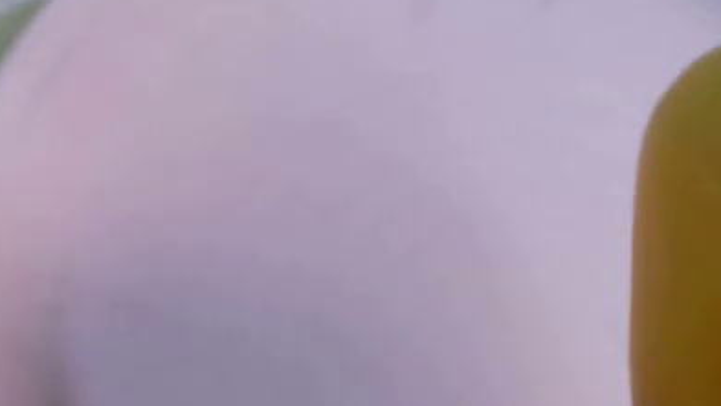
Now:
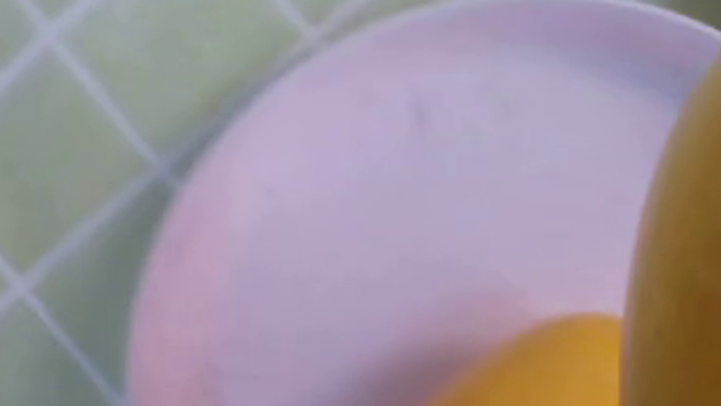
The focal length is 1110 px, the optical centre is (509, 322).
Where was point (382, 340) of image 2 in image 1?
[346, 286]
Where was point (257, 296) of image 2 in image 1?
[182, 181]
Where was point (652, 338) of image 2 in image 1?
moved
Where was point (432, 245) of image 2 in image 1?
[451, 168]
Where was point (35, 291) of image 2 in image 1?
out of view
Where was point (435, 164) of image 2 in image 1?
[484, 58]
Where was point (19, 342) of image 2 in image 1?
out of view
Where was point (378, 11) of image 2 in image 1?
out of view
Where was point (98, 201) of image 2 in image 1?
out of view
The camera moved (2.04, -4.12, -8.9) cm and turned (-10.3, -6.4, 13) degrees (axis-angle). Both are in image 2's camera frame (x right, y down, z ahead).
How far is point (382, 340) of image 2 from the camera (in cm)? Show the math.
Match in image 1: (346, 286)
Lens distortion: small
Corrected for the turn = (346, 286) rotated by (10.3, 6.4, -13) degrees = (442, 110)
Shift in y = 110 - 340 = -230 px
Pixels from centre = 110 - 322 = -212 px
Depth = (focal length * move down - pixels from centre * move ahead) / shift = (1110 * (-4.12) - (-212) * (-8.9)) / (-230) = (-4573.2 - 1886.8) / (-230) = -6460 / (-230) = 28.1 cm
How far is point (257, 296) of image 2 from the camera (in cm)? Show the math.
Match in image 1: (182, 181)
Lens distortion: small
Corrected for the turn = (182, 181) rotated by (10.3, 6.4, -13) degrees = (258, 45)
Shift in y = 45 - 296 = -251 px
Pixels from centre = 45 - 322 = -277 px
Depth = (focal length * move down - pixels from centre * move ahead) / shift = (1110 * (-4.12) - (-277) * (-8.9)) / (-251) = (-4573.2 - 2465.3) / (-251) = -7038.5 / (-251) = 28.0 cm
